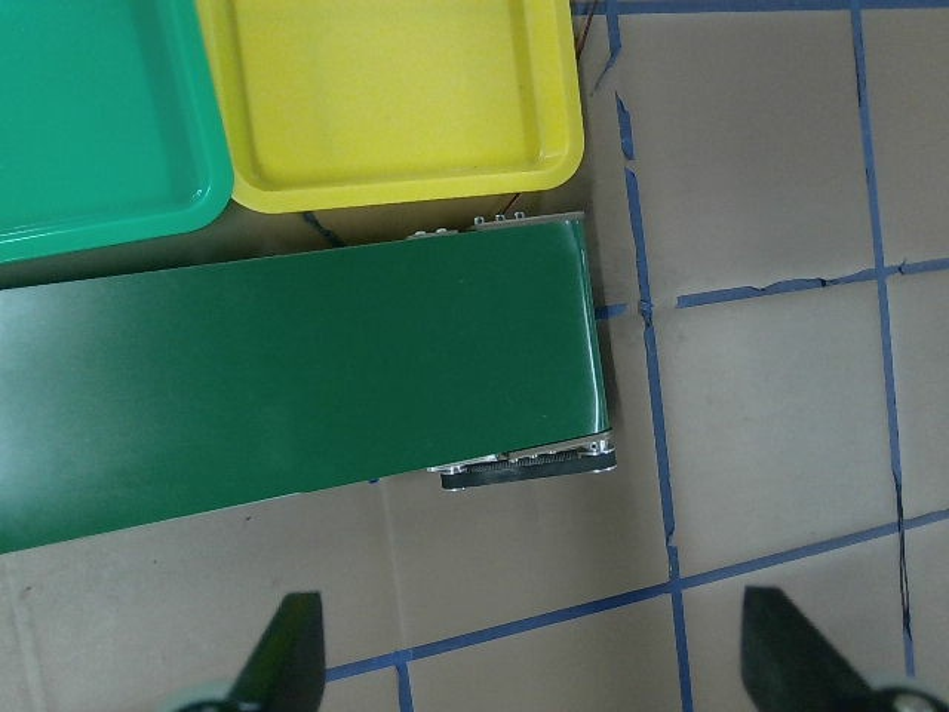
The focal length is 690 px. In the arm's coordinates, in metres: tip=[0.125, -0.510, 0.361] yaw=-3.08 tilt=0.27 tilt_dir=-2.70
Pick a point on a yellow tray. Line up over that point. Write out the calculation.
Yellow tray: pixel (361, 103)
Spot straight below the gripper: (385, 451)
Offset right in the image ~ -0.007 m
Offset up in the image ~ 0.246 m
Image right, in the arm's axes = (cos(yaw), sin(yaw)) = (cos(-3.08), sin(-3.08)) = (-0.998, -0.062)
Image up, in the arm's axes = (-sin(yaw), cos(yaw)) = (0.062, -0.998)
Move = offset right * image right + offset up * image up = -0.007 * (-0.998, -0.062) + 0.246 * (0.062, -0.998) = (0.022, -0.245) m
New position = tip + move = (0.125, -0.510) + (0.022, -0.245) = (0.147, -0.755) m
Length of the move = sqrt(0.022**2 + (-0.245)**2) = 0.246 m
Lined up before the move (within 0.02 m)? 0.246 >= 0.02, so no
